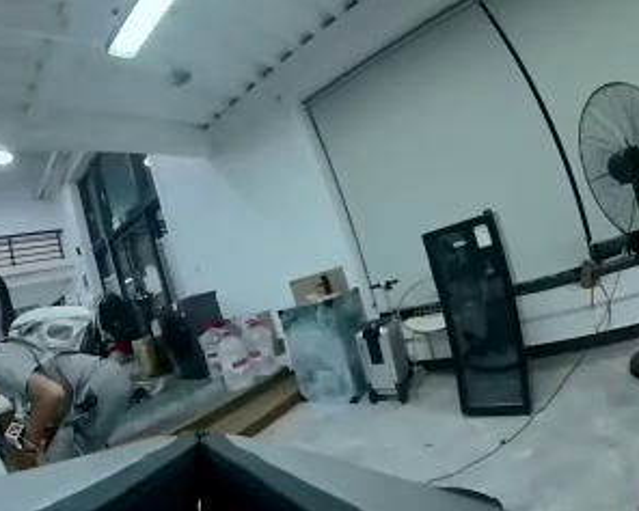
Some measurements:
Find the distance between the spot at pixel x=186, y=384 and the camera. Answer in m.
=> approx. 3.01 m
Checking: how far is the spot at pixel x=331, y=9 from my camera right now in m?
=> approx. 2.54 m
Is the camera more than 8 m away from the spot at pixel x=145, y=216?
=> no
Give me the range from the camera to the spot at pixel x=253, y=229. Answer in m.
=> approx. 3.56 m
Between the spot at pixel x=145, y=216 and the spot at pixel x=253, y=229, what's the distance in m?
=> approx. 2.98 m
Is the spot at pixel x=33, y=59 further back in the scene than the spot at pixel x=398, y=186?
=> no
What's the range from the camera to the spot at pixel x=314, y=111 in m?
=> approx. 3.23 m
